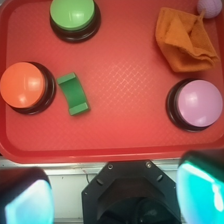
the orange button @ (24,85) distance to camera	9.9 inches
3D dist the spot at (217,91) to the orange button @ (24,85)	11.4 inches
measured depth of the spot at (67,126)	11.0 inches
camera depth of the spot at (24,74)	9.9 inches
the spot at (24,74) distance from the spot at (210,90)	10.9 inches
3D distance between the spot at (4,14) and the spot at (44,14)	2.8 inches
